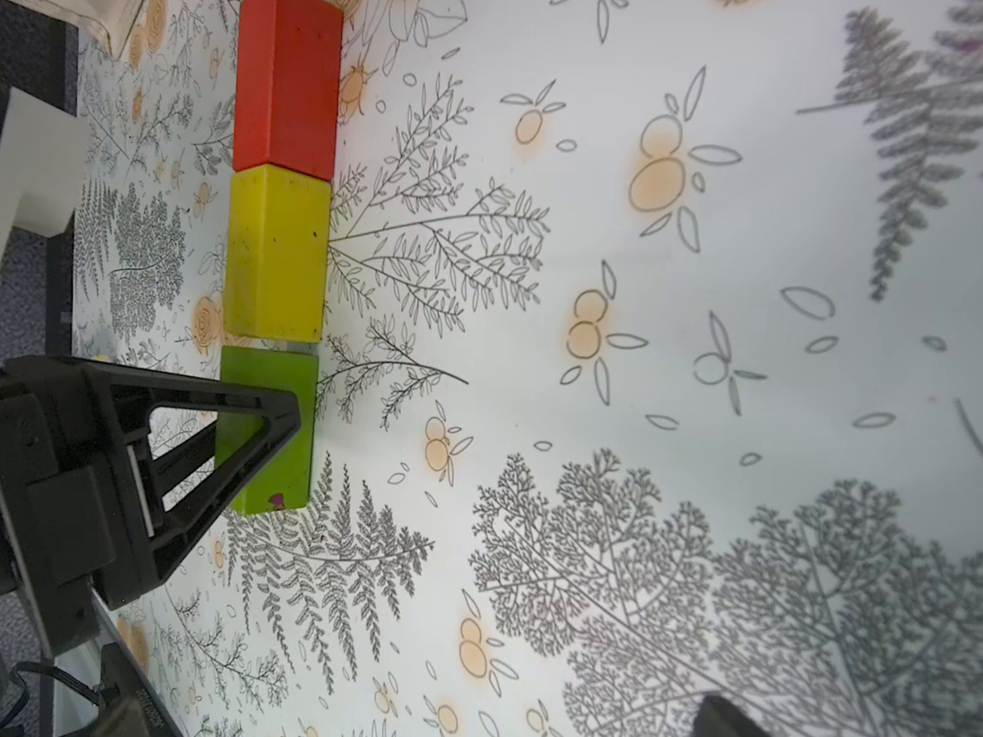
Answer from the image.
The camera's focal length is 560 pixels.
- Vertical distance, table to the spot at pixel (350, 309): 0.000 metres
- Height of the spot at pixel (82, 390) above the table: 0.091 metres
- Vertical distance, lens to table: 0.131 metres
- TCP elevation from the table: 0.067 metres
